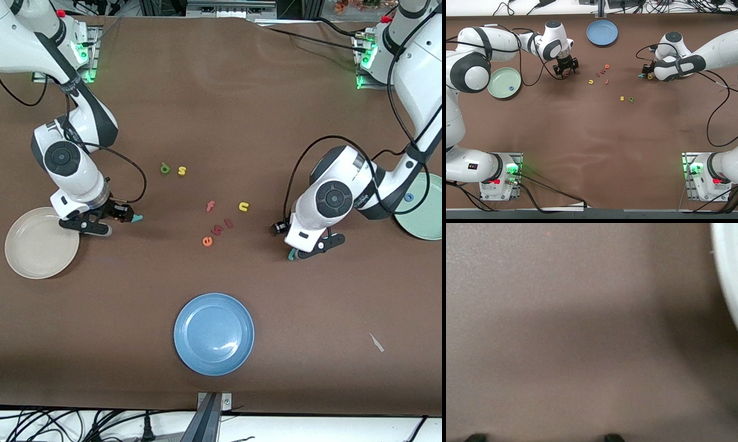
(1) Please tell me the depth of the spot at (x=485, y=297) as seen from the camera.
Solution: The spot at (x=485, y=297) is at a depth of 5.4 inches.
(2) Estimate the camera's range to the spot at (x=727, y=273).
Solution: The estimated depth of the spot at (x=727, y=273) from the camera is 4.4 inches.
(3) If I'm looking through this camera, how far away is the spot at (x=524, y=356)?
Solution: The z-distance from the camera to the spot at (x=524, y=356) is 5.5 inches.
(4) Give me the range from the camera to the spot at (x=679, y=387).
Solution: From where the picture was taken, the spot at (x=679, y=387) is about 5.7 inches away.
